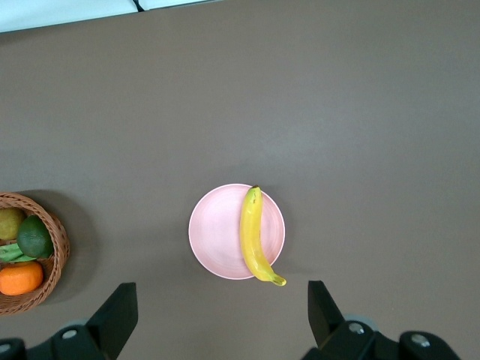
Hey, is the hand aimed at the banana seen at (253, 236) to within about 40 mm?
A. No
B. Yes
A
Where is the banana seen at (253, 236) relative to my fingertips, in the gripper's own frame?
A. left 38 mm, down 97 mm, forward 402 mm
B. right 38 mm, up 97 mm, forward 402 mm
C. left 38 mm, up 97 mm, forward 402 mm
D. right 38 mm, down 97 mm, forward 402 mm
D
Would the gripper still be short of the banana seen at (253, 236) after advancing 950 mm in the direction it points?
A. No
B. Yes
A
